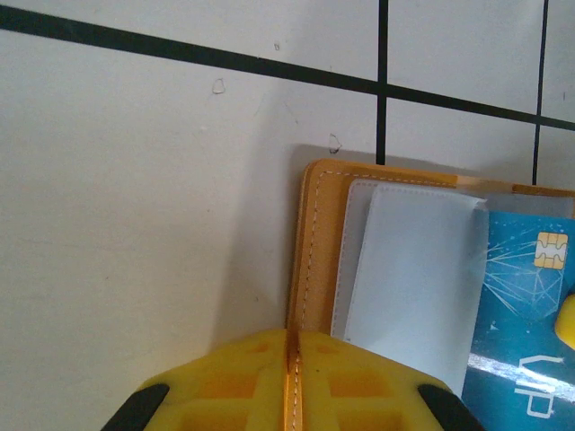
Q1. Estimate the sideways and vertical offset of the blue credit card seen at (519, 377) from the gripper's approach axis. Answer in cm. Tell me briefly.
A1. It's 7.4 cm to the right and 2.5 cm down.

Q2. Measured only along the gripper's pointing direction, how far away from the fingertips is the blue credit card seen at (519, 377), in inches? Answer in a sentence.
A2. The forward offset of the blue credit card seen at (519, 377) from the gripper's fingertips along the tool axis is 0.4 in.

